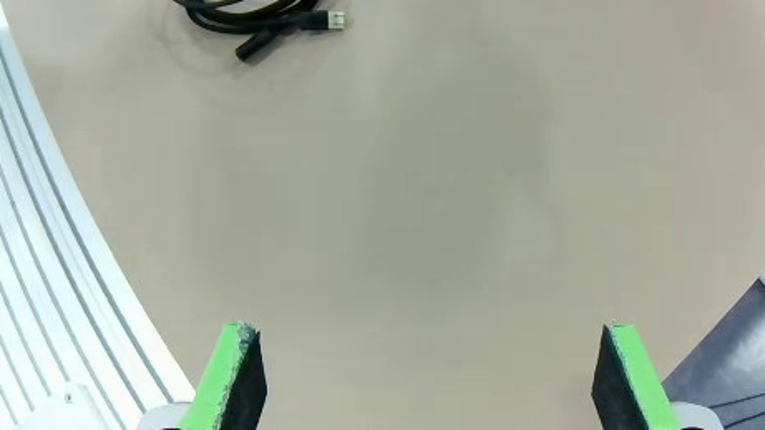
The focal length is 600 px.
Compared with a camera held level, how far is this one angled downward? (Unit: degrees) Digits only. 72
